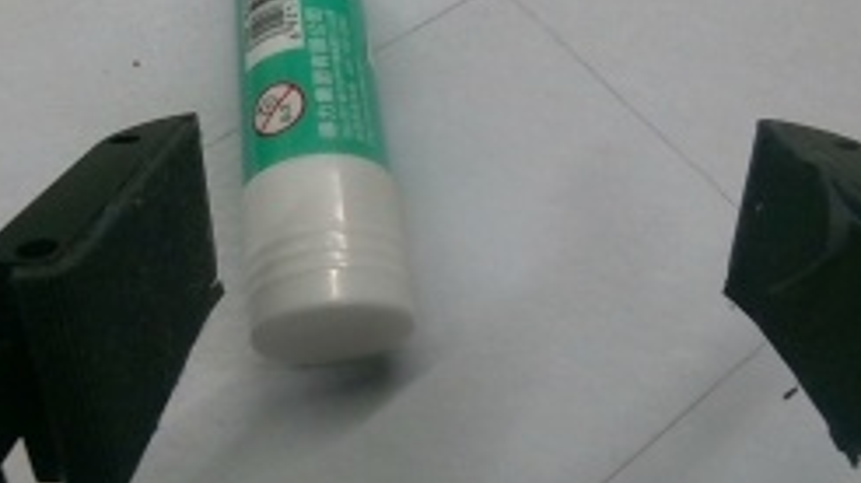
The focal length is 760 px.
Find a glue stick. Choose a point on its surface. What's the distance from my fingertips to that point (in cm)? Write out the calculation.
Where the fingertips would meet: pixel (457, 205), depth ≈ 10.8 cm
Glue stick: pixel (323, 211), depth ≈ 11.3 cm
Forward = object depth - fingertip depth = 11.3 - 10.8 = 0.5 cm
Right of the fingertips ≈ -2.0 cm
Down from the fingertips ≈ 0.1 cm
Distance = √(forward² + right² + down²) = √(0.5² + (-2.0)² + 0.1²) = 2.1 cm
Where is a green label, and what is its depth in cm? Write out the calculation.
Position in the image: (302, 22)
Edges: (240, 46), (365, 33)
Apparent span = √((365 - 240)² + (46 - 33)²) = 126 px
True span ≈ 2.2 cm
Distance = focal length × true span / apparent span = 760 × 2.2 / 126 = 13.3 cm
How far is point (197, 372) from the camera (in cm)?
12.7
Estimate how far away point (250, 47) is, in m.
0.131
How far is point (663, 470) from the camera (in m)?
0.120
